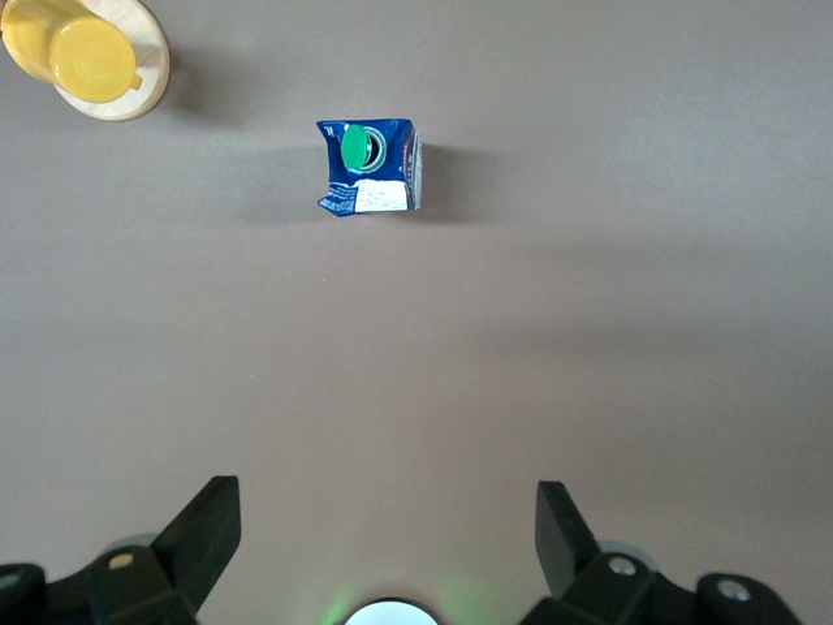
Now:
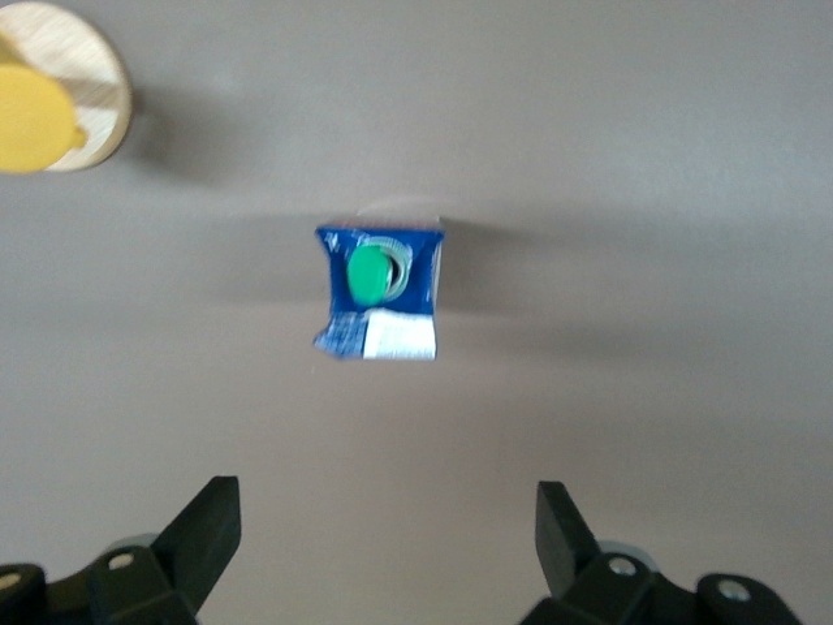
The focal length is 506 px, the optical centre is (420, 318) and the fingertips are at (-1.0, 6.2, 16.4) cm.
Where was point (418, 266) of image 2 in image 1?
[393, 145]
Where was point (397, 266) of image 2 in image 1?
[376, 143]
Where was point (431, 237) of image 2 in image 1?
[402, 123]
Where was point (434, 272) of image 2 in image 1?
[408, 159]
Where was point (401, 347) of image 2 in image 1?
[382, 204]
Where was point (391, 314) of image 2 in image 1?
[373, 182]
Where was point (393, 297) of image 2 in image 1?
[375, 169]
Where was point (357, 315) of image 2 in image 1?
[349, 183]
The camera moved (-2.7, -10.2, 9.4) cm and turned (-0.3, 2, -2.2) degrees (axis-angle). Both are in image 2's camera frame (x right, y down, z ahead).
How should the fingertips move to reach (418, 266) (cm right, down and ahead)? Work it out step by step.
In image 1: (393, 145)
Lens distortion: small
With the camera's turn undone = (393, 145) rotated by (0.3, -2, 2.2) degrees = (382, 140)
Disparity in y = 140 − 266 = -126 px
Pixels from centre = 140 − 318 = -178 px
Depth = (focal length × move down − pixels from centre × move ahead) / disparity = (506 × (-10.2) − (-178) × 9.4) / (-126) = (-5161.2 − (-1673.2)) / (-126) = -3488 / (-126) = 27.7 cm
Right of the camera = (x − centre x) × depth / focal length = (418 − 420) × 27.7 / 506 = -0.1 cm
Down from the camera = (y − centre y) × depth / focal length = (266 − 318) × 27.7 / 506 = -2.8 cm
Offset = (right, down, depth) − fingertips = (-0.1, -2.8, 27.7) − (-1.0, 6.2, 16.4) = (0.9, -9.0, 11.3) cm
Between the fingers? no
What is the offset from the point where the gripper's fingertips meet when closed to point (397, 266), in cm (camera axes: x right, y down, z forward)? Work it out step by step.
In image 1: (376, 143)
Lens distortion: small
With the camera's turn undone = (376, 143) rotated by (0.3, -2, 2.2) degrees = (365, 138)
Disparity in y = 138 − 266 = -128 px
Pixels from centre = 138 − 318 = -180 px
Depth = (focal length × move down − pixels from centre × move ahead) / disparity = (506 × (-10.2) − (-180) × 9.4) / (-128) = (-5161.2 − (-1692)) / (-128) = -3469.2 / (-128) = 27.1 cm
Right of the camera = (x − centre x) × depth / focal length = (397 − 420) × 27.1 / 506 = -1.2 cm
Down from the camera = (y − centre y) × depth / focal length = (266 − 318) × 27.1 / 506 = -2.8 cm
Offset = (right, down, depth) − fingertips = (-1.2, -2.8, 27.1) − (-1.0, 6.2, 16.4) = (-0.2, -9.0, 10.7) cm
Between the fingers? no
